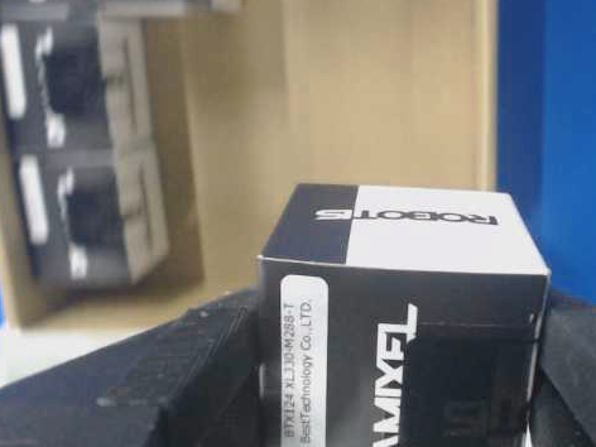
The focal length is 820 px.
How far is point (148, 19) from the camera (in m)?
0.398
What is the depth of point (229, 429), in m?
0.128
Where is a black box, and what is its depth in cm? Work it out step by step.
Pixel: (402, 294)
Opposite edges: (264, 361), (534, 361)
Apparent span = 534 - 264 = 270 px
Physical span: about 4.5 cm
Depth = focal length * physical span / apparent span = 820 * 4.5 / 270 = 13.7 cm
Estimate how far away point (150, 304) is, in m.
0.413
